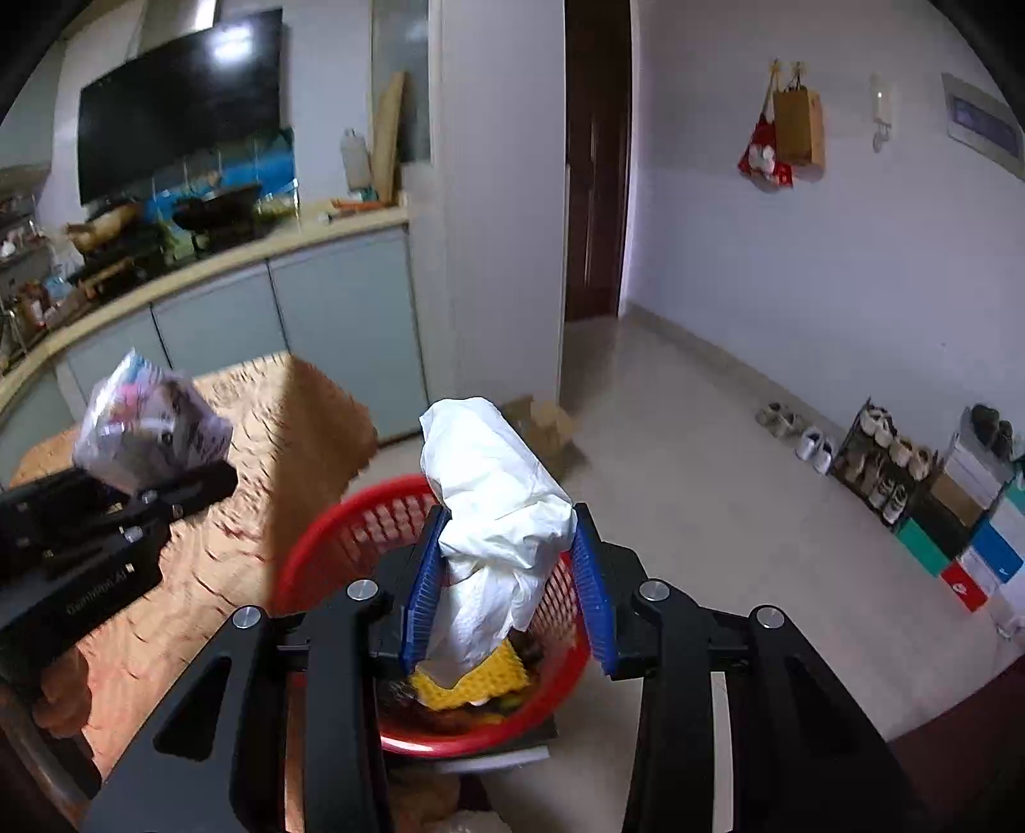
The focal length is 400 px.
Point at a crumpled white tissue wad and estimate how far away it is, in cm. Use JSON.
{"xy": [500, 507], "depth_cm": 9.9}
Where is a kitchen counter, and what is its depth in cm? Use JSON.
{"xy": [212, 270], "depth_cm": 73.1}
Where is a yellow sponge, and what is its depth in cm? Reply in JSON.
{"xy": [475, 683], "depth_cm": 21.7}
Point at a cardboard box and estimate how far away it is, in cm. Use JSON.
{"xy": [545, 417], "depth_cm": 107.1}
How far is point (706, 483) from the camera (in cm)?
118.5
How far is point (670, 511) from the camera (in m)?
1.106
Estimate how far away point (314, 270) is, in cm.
88.3
